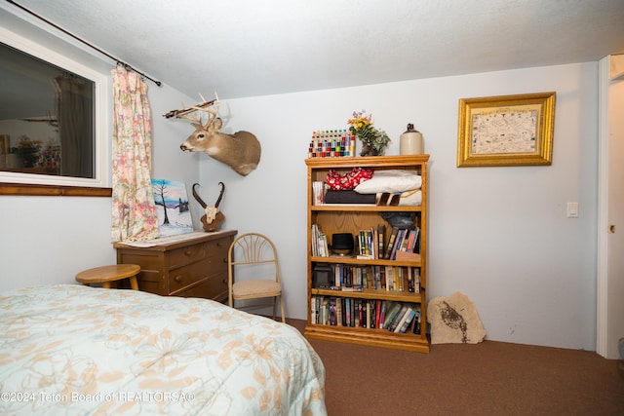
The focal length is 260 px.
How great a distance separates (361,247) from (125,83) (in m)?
2.29

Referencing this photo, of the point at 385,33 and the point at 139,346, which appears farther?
the point at 385,33

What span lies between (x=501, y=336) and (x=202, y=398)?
2605 millimetres

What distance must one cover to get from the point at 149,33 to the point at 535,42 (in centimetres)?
257

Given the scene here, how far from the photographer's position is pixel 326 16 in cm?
151

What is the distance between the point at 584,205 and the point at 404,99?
169 cm

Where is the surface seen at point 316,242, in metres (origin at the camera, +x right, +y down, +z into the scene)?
(0.04, 0.31, 2.35)

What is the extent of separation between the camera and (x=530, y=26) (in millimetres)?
1603

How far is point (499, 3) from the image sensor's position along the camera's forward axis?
1.41 m

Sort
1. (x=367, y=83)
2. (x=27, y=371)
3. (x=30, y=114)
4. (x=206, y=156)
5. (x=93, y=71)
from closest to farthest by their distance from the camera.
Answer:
1. (x=27, y=371)
2. (x=30, y=114)
3. (x=93, y=71)
4. (x=367, y=83)
5. (x=206, y=156)

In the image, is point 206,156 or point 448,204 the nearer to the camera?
point 448,204

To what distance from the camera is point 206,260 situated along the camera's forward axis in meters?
2.35

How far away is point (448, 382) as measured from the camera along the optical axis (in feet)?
5.70

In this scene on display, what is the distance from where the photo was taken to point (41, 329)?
837 millimetres

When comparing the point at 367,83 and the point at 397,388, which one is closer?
the point at 397,388

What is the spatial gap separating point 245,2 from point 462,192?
7.04 ft

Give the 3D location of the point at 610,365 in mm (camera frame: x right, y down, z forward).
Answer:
(2168, 1146, 1885)

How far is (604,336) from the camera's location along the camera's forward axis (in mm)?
1984

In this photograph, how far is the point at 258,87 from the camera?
2484mm

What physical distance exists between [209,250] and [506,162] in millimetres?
2696

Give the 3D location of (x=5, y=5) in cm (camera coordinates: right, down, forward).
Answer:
(-162, -107, 137)

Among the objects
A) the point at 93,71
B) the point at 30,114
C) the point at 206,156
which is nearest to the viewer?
the point at 30,114

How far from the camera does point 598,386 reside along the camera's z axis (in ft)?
5.52
